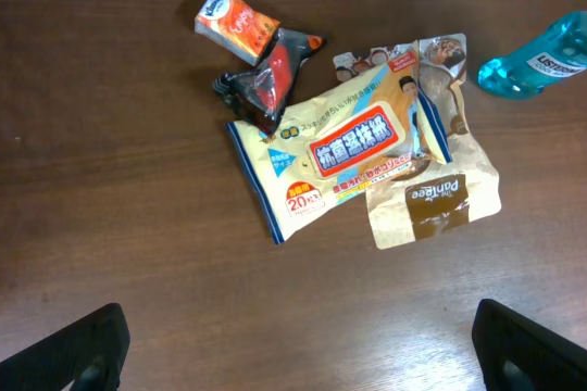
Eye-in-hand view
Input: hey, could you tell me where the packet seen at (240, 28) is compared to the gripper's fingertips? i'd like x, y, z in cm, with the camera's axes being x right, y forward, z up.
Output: [-6.2, 26.3, 20.4]
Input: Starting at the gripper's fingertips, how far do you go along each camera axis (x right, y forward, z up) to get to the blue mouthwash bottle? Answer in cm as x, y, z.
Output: [26.6, 23.5, 17.8]
